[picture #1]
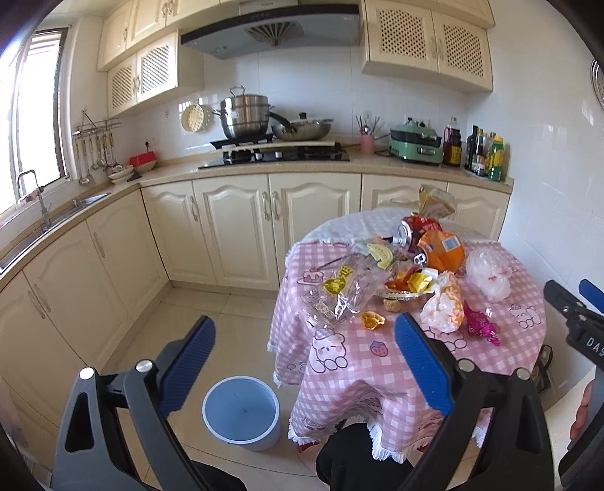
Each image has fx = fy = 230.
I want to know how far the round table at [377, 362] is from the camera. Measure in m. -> 0.252
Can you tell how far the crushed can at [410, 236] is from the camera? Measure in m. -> 0.441
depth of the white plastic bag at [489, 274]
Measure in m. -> 0.324
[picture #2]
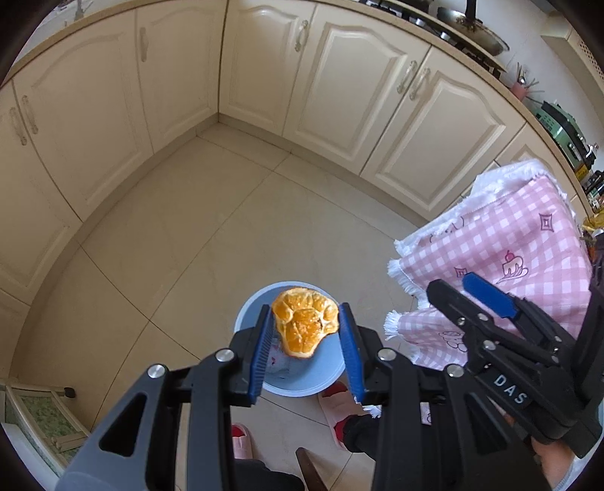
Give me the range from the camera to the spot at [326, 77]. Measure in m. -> 0.688
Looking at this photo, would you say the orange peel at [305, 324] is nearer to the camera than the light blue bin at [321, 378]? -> yes
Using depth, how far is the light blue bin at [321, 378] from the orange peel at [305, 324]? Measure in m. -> 0.418
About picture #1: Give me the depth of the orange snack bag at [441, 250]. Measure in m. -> 0.391
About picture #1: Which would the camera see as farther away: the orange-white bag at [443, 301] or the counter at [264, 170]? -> counter
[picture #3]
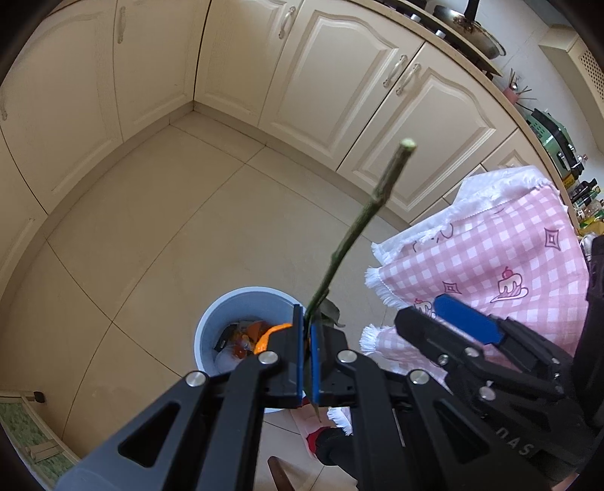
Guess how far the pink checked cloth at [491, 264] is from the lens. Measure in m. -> 0.204
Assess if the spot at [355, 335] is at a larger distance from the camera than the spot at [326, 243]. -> no
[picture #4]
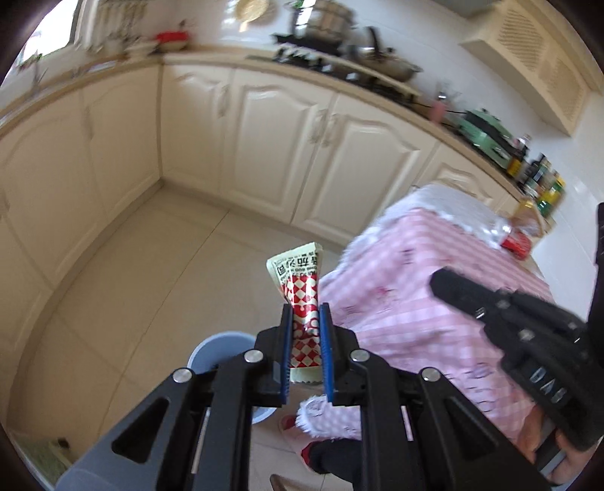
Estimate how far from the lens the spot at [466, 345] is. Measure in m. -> 0.178
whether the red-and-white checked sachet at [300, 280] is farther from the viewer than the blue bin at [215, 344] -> no
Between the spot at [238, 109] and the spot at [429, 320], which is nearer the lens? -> spot at [429, 320]
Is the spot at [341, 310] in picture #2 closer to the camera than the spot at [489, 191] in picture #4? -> yes
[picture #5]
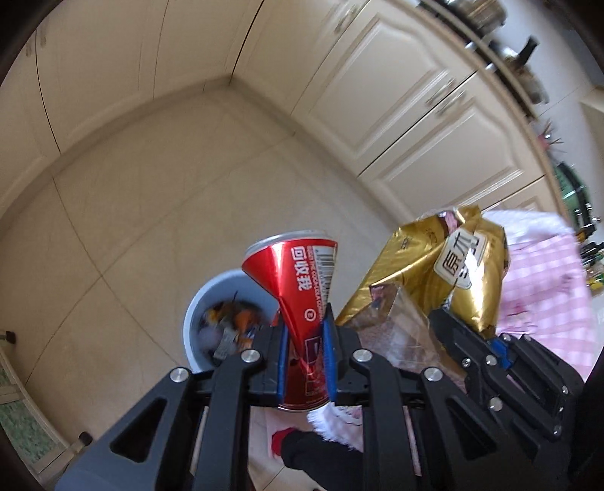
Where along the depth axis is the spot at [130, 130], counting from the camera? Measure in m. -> 0.626
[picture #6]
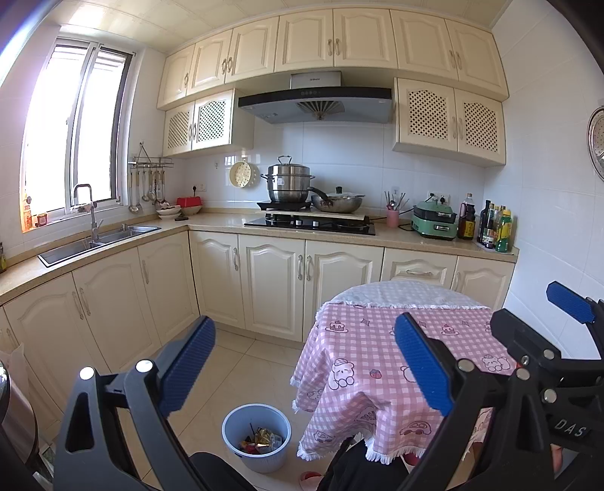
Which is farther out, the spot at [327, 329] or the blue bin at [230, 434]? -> blue bin at [230, 434]
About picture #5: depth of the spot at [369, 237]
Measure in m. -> 0.970
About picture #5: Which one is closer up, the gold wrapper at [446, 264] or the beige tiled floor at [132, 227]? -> gold wrapper
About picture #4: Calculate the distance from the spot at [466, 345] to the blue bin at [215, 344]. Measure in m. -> 0.575
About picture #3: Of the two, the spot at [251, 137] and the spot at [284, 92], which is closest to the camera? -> spot at [284, 92]
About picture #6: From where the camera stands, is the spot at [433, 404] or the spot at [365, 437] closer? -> spot at [433, 404]
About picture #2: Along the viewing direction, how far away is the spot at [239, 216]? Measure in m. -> 0.855
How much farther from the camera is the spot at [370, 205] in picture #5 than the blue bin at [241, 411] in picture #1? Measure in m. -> 0.285
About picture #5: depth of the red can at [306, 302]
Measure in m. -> 0.106
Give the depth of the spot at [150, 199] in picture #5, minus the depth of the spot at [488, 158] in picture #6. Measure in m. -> -0.410
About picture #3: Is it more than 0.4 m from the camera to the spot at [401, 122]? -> yes
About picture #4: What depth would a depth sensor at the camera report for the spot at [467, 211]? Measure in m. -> 0.395
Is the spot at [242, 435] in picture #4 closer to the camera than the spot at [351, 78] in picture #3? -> yes
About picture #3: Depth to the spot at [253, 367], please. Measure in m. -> 0.072
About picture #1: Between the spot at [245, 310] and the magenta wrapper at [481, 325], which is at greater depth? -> spot at [245, 310]
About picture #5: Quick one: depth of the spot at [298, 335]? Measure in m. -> 0.103
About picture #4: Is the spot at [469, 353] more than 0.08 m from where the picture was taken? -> yes
